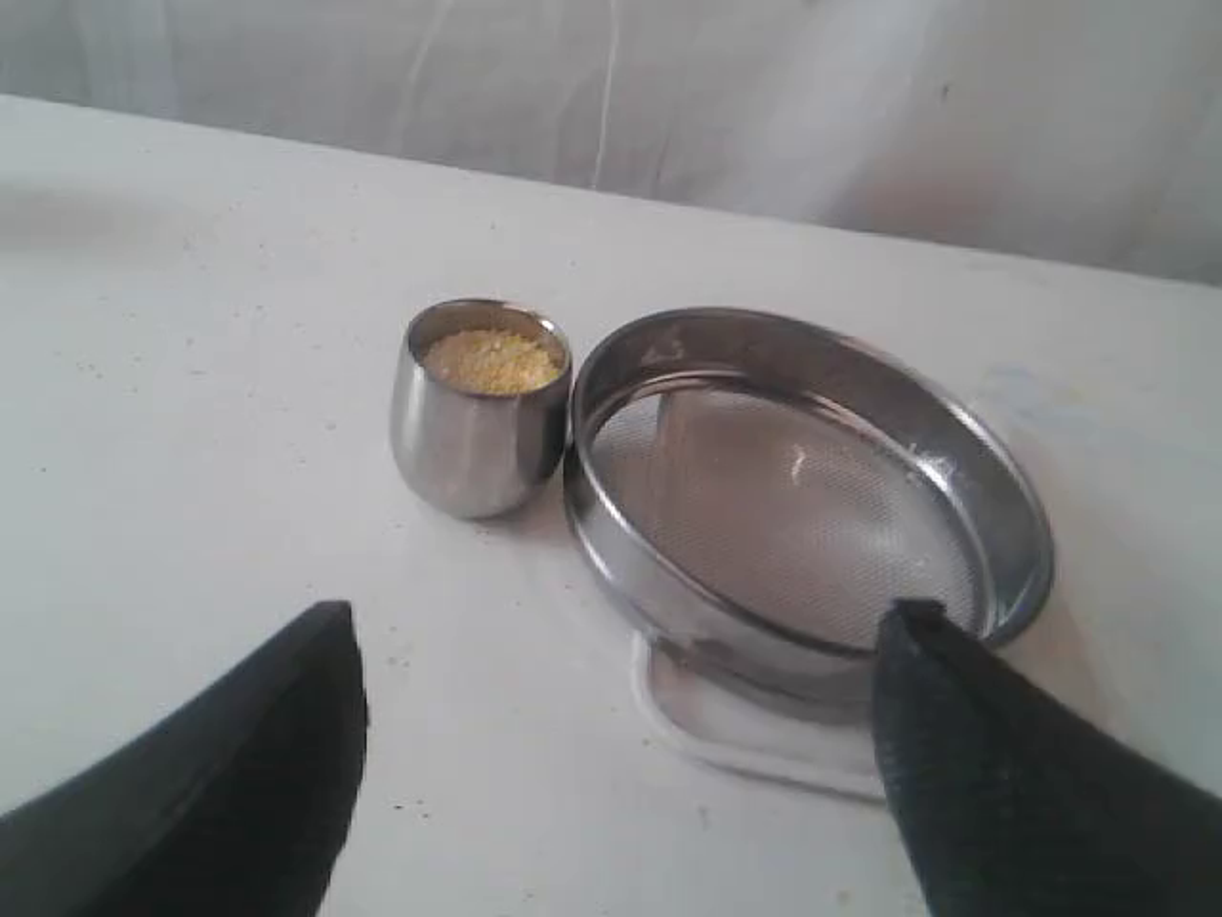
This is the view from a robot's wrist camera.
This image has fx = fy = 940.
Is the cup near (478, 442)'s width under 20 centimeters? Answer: Yes.
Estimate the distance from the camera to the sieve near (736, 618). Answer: Around 32.6 centimeters.
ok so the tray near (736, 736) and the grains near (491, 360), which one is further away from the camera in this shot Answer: The grains.
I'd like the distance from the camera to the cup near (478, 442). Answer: Around 37.2 centimeters.
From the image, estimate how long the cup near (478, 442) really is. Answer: Around 9.9 centimeters.
